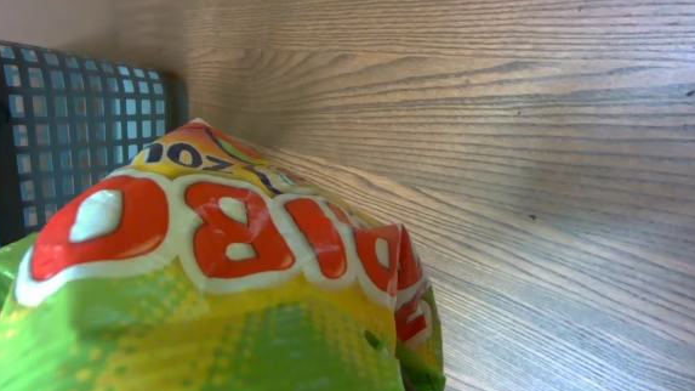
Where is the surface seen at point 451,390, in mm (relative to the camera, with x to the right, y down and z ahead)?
(102, 190, 390)

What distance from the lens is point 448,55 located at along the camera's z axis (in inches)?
13.44

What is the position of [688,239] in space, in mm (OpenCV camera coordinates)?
(217, 28, 256)

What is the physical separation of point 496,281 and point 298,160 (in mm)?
263

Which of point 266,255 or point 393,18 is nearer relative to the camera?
point 266,255

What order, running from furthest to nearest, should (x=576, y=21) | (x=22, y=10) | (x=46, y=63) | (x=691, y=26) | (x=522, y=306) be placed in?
(x=22, y=10) > (x=46, y=63) > (x=522, y=306) > (x=576, y=21) > (x=691, y=26)

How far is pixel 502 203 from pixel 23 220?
0.587 metres

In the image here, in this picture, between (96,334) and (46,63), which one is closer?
(96,334)

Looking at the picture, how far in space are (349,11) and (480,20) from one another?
0.469 ft

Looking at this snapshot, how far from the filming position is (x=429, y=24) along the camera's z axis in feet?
1.142

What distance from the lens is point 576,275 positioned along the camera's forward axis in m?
0.301

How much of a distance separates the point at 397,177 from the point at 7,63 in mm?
486

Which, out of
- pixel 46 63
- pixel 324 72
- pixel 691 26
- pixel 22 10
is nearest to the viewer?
pixel 691 26

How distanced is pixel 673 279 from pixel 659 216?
42 mm

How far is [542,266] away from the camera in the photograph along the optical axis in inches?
12.45

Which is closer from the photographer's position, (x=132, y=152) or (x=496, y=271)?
(x=496, y=271)

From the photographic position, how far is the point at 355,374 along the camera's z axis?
6.3 centimetres

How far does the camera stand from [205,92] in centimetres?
60.1

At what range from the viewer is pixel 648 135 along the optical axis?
0.261 metres

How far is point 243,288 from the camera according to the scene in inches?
2.64

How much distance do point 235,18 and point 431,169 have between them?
0.354 meters

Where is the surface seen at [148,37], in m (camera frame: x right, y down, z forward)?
(-0.369, -0.294, 0.707)

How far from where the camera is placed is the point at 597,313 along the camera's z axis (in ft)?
0.971
